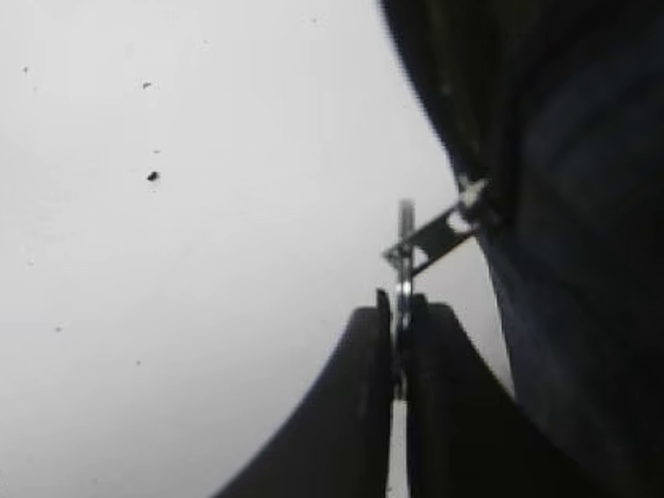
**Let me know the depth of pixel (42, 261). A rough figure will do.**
23 cm or so.

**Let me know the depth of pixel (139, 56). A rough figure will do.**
25 cm or so.

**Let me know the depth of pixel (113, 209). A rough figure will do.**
23 cm or so.

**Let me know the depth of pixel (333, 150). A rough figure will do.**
22 cm or so.

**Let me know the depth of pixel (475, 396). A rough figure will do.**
9 cm or so.

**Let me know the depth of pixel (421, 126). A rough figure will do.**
22 cm or so.

